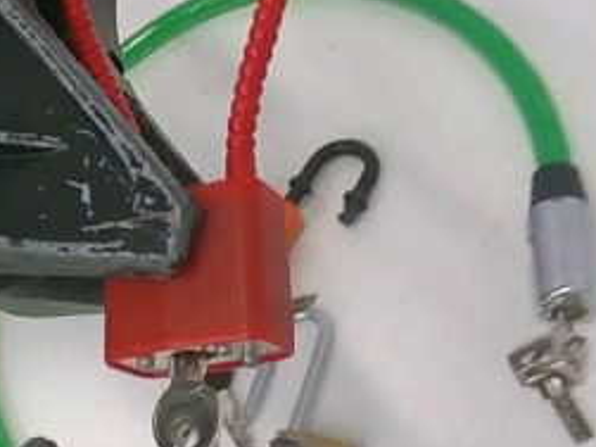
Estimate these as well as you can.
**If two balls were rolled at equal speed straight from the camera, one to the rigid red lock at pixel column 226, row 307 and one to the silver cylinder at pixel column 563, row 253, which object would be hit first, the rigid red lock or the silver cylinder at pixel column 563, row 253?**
the rigid red lock

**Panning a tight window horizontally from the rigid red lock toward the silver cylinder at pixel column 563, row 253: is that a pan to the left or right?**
right

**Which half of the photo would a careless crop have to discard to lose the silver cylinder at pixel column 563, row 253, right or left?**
right

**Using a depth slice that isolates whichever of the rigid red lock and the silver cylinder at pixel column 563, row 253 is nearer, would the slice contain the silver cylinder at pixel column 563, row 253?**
no

